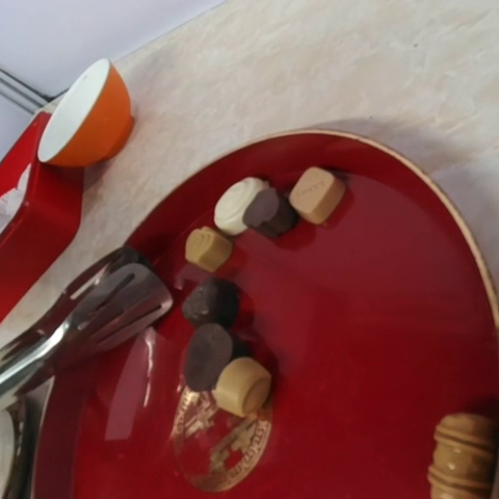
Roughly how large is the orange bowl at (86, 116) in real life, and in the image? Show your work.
Actual size: about 10.1 cm
Edges: (62, 167), (122, 78)
Size in the image = sqrt((122 - 62)^2 + (167 - 78)^2) = 107 px
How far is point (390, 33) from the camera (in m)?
0.304
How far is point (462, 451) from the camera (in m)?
0.156
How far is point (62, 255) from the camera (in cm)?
47.8
